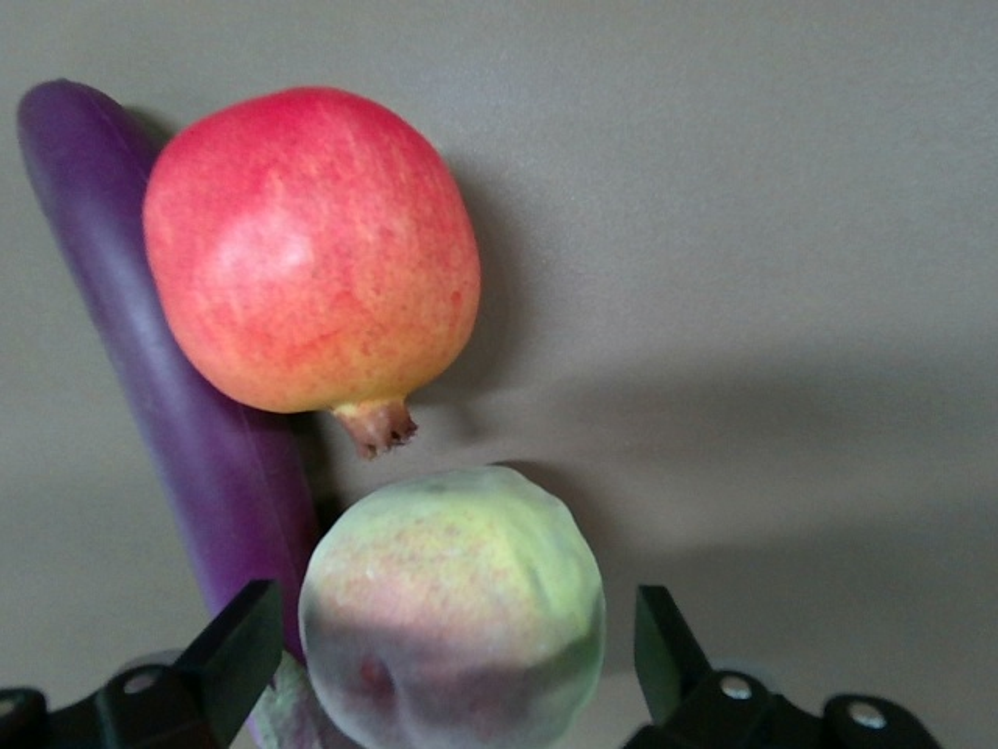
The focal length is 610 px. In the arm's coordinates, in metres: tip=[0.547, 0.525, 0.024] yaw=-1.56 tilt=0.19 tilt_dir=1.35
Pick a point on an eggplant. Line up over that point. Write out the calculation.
Eggplant: pixel (226, 459)
Where the gripper would land: (463, 596)
Gap right in the image: about -0.065 m
Gap up in the image: about 0.038 m
Image right, in the arm's axes = (cos(yaw), sin(yaw)) = (cos(-1.56), sin(-1.56)) = (0.011, -1.000)
Image up, in the arm's axes = (-sin(yaw), cos(yaw)) = (1.000, 0.011)
Move = gap right * image right + gap up * image up = -0.065 * (0.011, -1.000) + 0.038 * (1.000, 0.011) = (0.037, 0.065) m
Goal = tip + move = (0.547, 0.525) + (0.037, 0.065) = (0.584, 0.590) m
Distance to move = sqrt(0.037^2 + 0.065^2) = 0.075 m
Lined up to begin with (within 0.02 m)? 0.075 >= 0.02, so no
